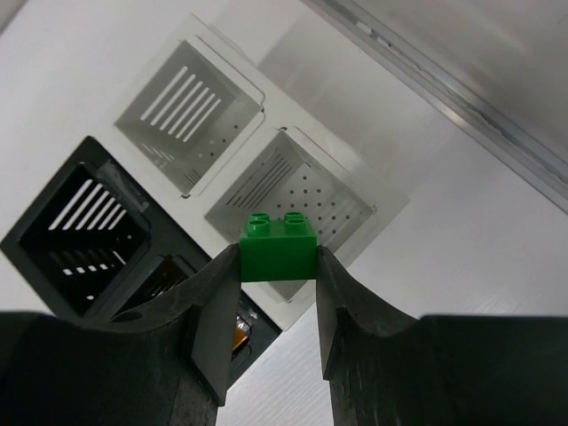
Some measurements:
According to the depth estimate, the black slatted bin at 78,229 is 11.4 in from the camera.
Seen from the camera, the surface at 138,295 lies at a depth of 9.1 in.
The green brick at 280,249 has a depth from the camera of 5.7 in.
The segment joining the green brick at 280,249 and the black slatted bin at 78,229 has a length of 8.9 in.
